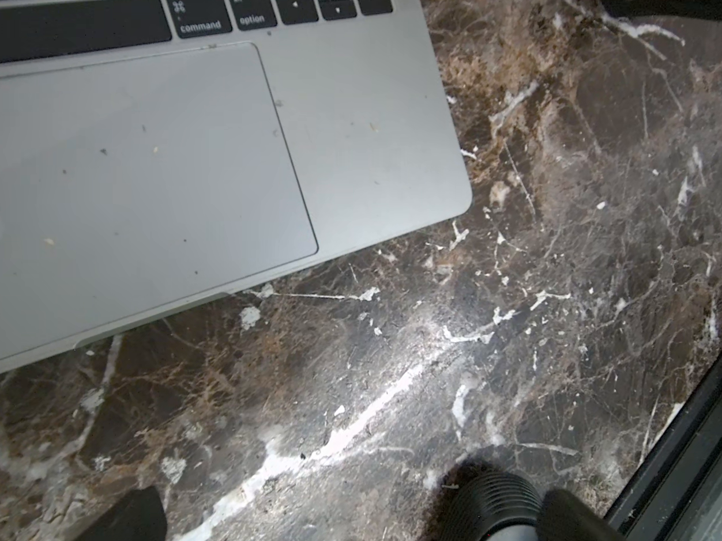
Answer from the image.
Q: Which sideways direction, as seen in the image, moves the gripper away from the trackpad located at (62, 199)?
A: right
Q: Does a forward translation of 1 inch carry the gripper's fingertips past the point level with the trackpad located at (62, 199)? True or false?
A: false
